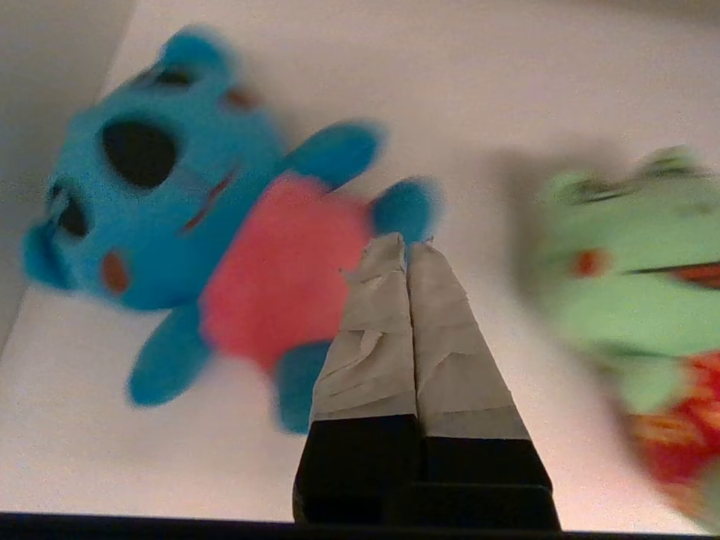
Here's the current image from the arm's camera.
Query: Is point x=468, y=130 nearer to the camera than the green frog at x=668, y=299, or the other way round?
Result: That would be the green frog at x=668, y=299.
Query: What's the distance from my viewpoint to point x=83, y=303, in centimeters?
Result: Roughly 23.8 centimeters.
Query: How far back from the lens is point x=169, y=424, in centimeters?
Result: I'd say 22.3 centimeters.
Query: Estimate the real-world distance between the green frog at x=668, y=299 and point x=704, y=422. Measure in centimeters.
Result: It comes to 5.8 centimeters.
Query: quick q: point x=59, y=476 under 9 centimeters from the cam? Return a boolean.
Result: False
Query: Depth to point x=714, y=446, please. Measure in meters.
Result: Roughly 0.209 meters.
